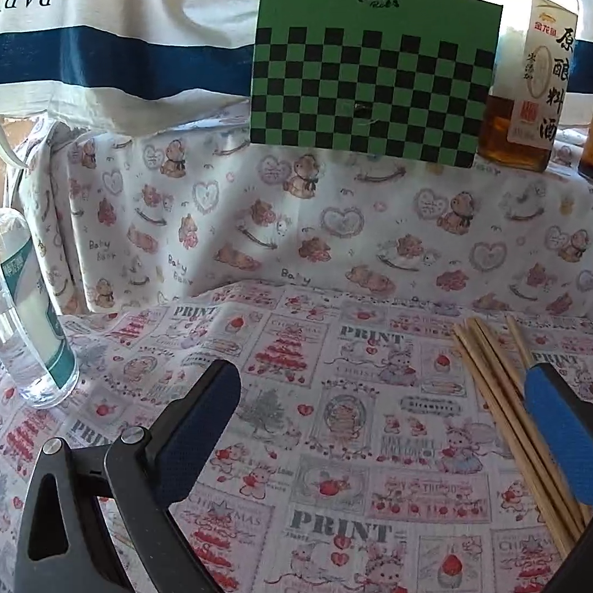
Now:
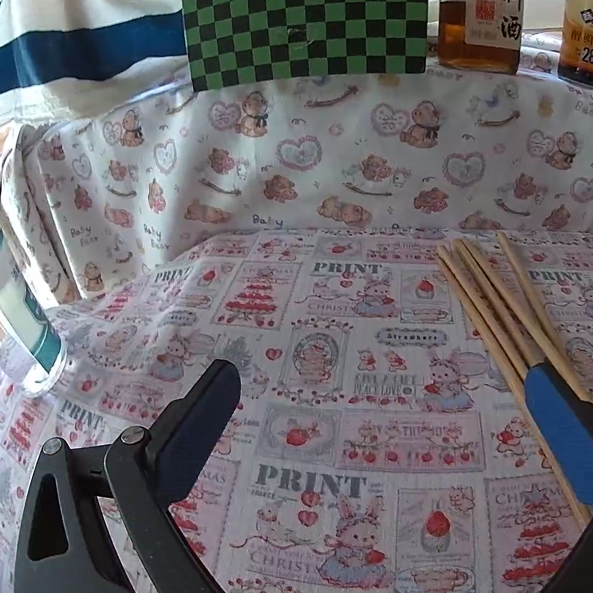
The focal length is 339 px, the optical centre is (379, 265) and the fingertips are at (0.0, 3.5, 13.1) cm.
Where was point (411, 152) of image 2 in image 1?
[444, 236]
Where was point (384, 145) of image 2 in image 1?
[421, 227]
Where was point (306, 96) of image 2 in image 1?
[357, 169]
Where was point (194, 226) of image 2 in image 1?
[221, 268]
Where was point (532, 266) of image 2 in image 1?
[535, 348]
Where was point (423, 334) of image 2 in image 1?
[441, 404]
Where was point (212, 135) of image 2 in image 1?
[258, 186]
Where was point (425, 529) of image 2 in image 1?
[441, 569]
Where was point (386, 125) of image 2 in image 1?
[426, 209]
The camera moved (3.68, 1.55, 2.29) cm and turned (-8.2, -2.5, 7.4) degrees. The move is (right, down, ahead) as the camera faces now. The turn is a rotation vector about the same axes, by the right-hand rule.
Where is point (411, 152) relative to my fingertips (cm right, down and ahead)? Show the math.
Same point in image 1: (444, 236)
Lens distortion: small
Corrected for the turn = (444, 236) rotated by (8.2, 2.5, -7.4) degrees = (454, 176)
Shift in x = 454 - 411 = 43 px
Pixels from centre = 454 - 379 = 75 px
Depth = (focal length * move right - pixels from centre * move ahead) / shift = (339 * 3.68 - 75 * 2.29) / 43 = (1247.52 - 171.75) / 43 = 1075.77 / 43 = 25.0 cm
Right of the camera ≈ 2.4 cm
Down from the camera ≈ -8.8 cm
From the fingertips = (right, down, depth) - fingertips = (2.4, -8.8, 25.0) - (0.0, 3.5, 13.1) = (2.4, -12.3, 11.9) cm
Between the fingers? no
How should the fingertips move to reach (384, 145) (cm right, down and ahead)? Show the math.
Same point in image 1: (421, 227)
Lens distortion: small
Corrected for the turn = (421, 227) rotated by (8.2, 2.5, -7.4) degrees = (429, 170)
Shift in x = 429 - 384 = 45 px
Pixels from centre = 429 - 379 = 50 px
Depth = (focal length * move right - pixels from centre * move ahead) / shift = (339 * 3.68 - 50 * 2.29) / 45 = (1247.52 - 114.5) / 45 = 1133.02 / 45 = 25.2 cm
Right of the camera ≈ 0.3 cm
Down from the camera ≈ -9.4 cm
From the fingertips = (right, down, depth) - fingertips = (0.3, -9.4, 25.2) - (0.0, 3.5, 13.1) = (0.3, -12.9, 12.1) cm
Between the fingers? no
